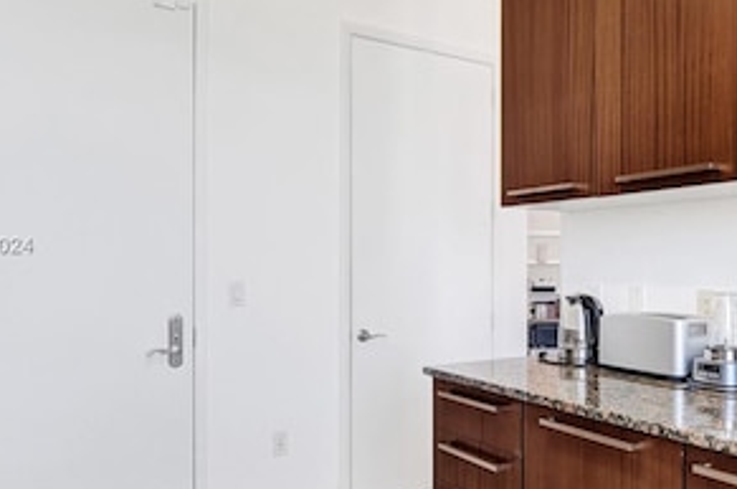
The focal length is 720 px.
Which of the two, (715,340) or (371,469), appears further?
(371,469)

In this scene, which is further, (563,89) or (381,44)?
(381,44)

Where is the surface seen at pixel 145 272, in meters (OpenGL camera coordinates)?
(-0.86, -0.11, -3.18)

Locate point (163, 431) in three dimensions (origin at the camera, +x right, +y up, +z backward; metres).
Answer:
(-0.80, -0.77, -3.20)

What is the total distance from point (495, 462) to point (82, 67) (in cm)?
219

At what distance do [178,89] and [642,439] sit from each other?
2.42 meters

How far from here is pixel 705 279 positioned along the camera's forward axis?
2.16 metres

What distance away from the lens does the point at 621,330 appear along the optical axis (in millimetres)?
2183

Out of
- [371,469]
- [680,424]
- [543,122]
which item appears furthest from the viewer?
[371,469]

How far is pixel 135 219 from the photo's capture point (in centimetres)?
316

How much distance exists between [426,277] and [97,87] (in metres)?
1.67

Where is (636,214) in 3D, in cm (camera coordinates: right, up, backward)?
(96, 11, -245)

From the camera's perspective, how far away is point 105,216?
3115 millimetres

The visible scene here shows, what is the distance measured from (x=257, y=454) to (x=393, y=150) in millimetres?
1554

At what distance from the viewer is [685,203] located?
2.25 meters

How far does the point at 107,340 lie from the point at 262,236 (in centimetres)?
73

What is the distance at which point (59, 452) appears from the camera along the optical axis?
3040mm

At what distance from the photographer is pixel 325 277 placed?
3509 millimetres

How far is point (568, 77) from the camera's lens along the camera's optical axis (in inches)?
91.0

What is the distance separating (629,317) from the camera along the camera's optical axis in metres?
2.15

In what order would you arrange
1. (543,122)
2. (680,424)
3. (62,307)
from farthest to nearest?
(62,307) > (543,122) > (680,424)

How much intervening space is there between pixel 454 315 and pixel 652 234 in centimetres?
158
